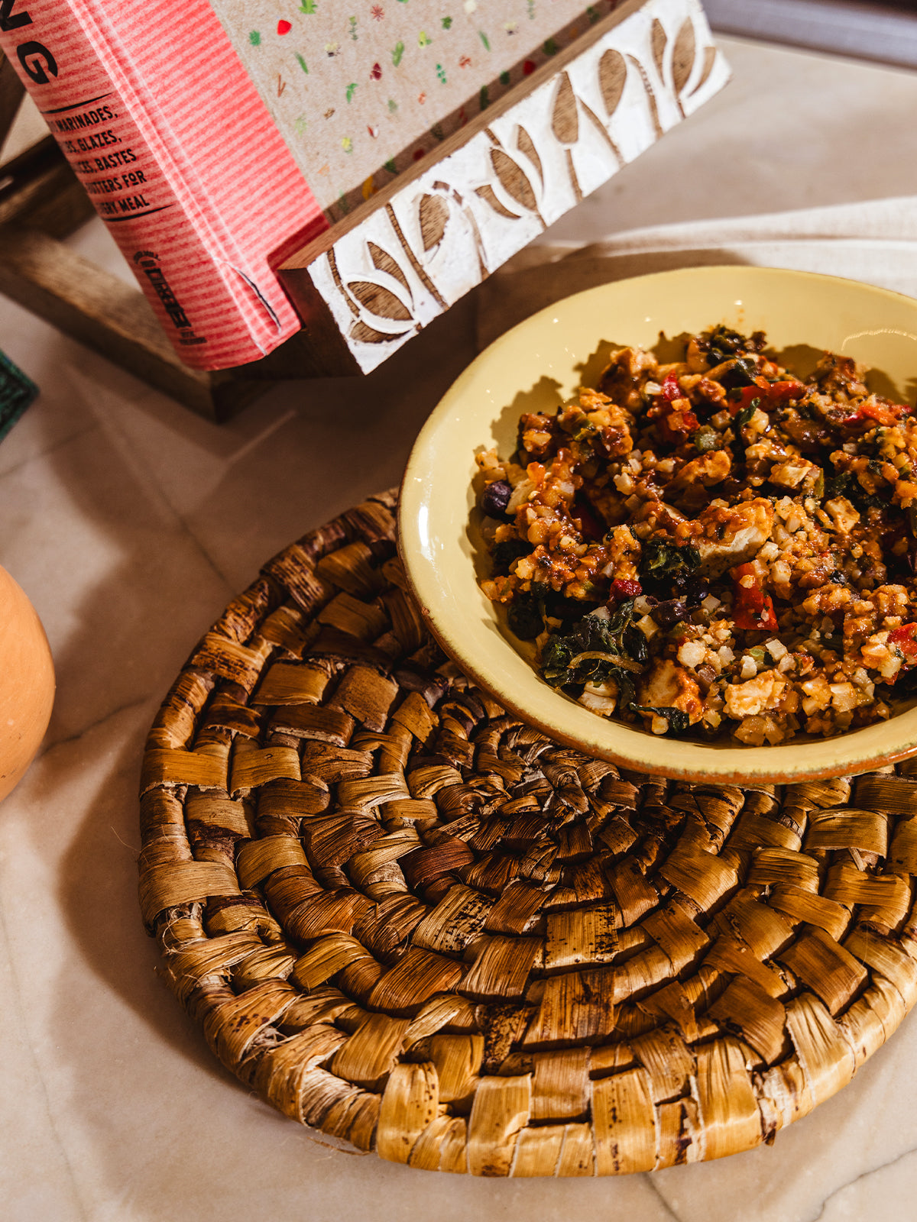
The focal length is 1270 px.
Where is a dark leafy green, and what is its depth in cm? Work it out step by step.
Pixel: (596, 649)
Edges: (542, 671), (641, 632)
Apparent size = √((641 - 542)² + (671 - 632)²) = 106 px
Actual size ≈ 4.0 cm
Depth = focal length × actual size / apparent size = 1270 × 4.0 / 106 = 47.9 cm
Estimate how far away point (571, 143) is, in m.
0.602
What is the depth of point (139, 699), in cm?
57.7
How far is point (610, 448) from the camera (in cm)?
52.3
